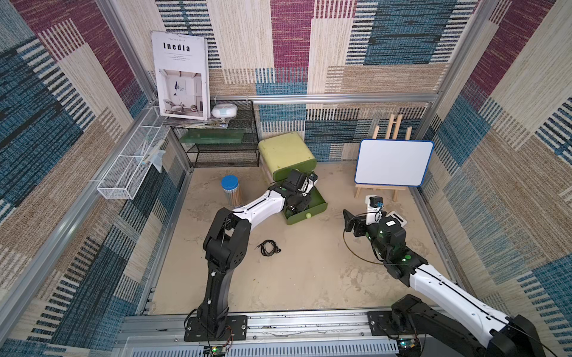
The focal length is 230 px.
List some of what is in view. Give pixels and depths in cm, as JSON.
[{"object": "Inedia magazine", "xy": [181, 98], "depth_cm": 82.3}, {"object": "blue framed whiteboard", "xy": [379, 161], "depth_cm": 98.0}, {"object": "white wire basket", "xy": [123, 178], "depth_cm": 72.0}, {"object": "black wire shelf rack", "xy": [231, 146], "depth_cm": 117.1}, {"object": "white oval device", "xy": [221, 110], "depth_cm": 88.2}]
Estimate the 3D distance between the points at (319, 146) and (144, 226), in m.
0.872
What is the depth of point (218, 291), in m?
0.594
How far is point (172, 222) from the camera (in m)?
1.071
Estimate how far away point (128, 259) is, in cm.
80.5
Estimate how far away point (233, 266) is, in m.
0.548
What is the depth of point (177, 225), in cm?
100.3
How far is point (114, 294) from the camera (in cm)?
73.8
